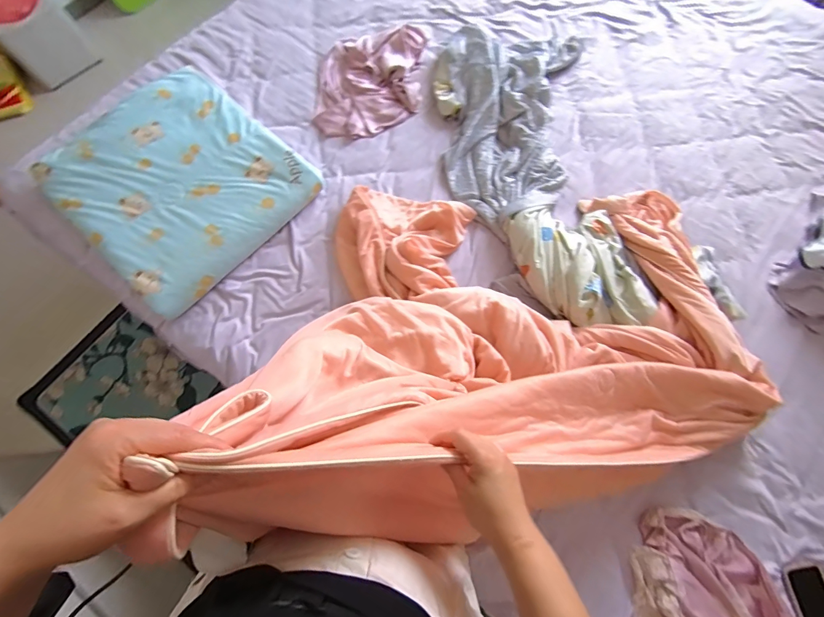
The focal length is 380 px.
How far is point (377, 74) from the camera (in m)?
1.00
